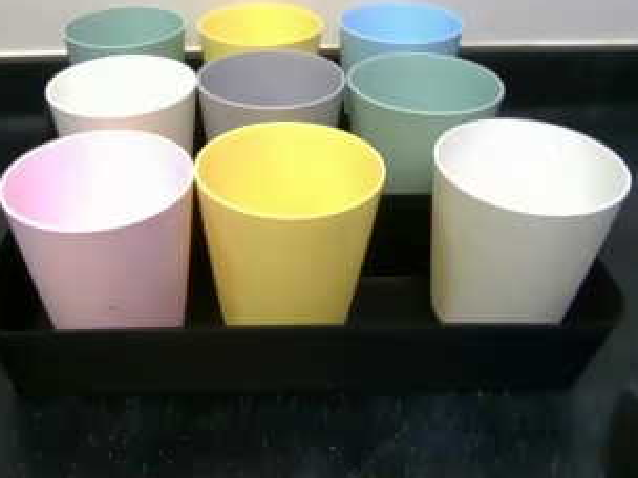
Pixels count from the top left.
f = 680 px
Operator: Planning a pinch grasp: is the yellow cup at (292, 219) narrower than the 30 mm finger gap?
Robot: no
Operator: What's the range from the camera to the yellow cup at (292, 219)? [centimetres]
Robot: 24.4 cm
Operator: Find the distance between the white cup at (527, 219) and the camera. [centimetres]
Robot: 24.4 cm
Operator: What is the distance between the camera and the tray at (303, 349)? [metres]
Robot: 0.275 m
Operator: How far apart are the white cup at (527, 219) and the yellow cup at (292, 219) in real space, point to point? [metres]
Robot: 0.084 m
